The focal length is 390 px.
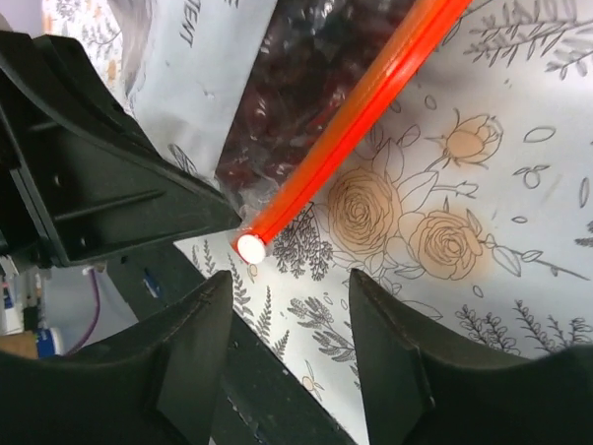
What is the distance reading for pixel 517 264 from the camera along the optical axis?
5.07 inches

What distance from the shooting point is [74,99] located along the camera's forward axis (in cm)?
16.6

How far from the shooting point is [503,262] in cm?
13.2

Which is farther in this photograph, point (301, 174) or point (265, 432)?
point (265, 432)

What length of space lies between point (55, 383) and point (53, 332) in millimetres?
843

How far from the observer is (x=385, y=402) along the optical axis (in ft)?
0.288

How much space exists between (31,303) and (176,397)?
990mm

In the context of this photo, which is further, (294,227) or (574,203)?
(294,227)

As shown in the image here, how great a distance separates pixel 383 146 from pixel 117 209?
12.3 cm

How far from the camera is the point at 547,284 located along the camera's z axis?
123mm

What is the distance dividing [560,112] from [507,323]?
0.070 m

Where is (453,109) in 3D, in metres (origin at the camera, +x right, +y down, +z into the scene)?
(0.056, -0.040, 0.139)

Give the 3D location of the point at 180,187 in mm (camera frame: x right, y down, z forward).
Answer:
(-51, -15, 171)

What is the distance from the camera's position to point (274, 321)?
22.9 cm

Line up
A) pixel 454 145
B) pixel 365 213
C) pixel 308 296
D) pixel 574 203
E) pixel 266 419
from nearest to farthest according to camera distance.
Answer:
pixel 574 203 < pixel 454 145 < pixel 365 213 < pixel 308 296 < pixel 266 419

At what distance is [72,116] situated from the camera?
0.520 feet

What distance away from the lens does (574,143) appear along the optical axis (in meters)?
0.114

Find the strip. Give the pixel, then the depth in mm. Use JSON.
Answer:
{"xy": [362, 107], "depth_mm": 119}
